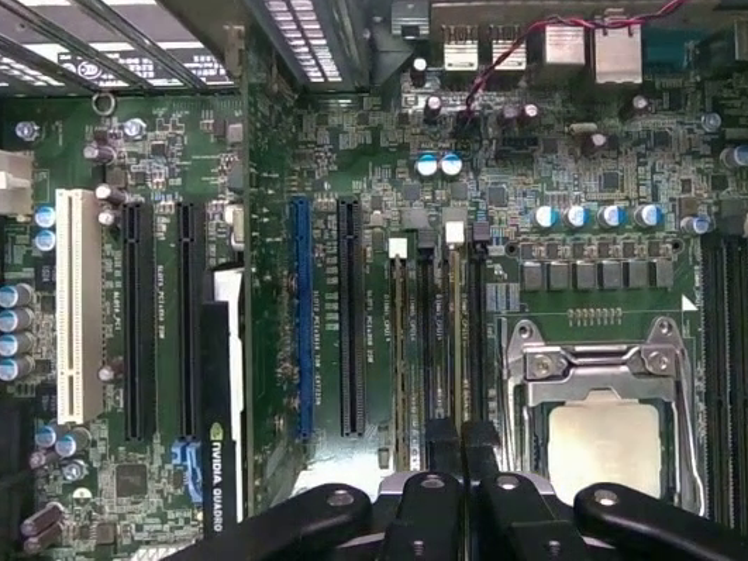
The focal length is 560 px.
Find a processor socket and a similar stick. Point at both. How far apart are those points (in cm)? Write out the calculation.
Processor socket: pixel (600, 436), depth: about 21.3 cm
Similar stick: pixel (402, 364), depth: about 21.7 cm
Gap across the image: about 8.1 cm
Depth gap = 21.7 - 21.3 = 0.4 cm
Distance = sqrt(gap across the image^2 + depth gap^2) = sqrt(8.1^2 + 0.4^2) = 8.1 cm
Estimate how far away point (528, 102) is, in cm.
22.3
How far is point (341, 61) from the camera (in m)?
0.187
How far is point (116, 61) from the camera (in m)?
0.185
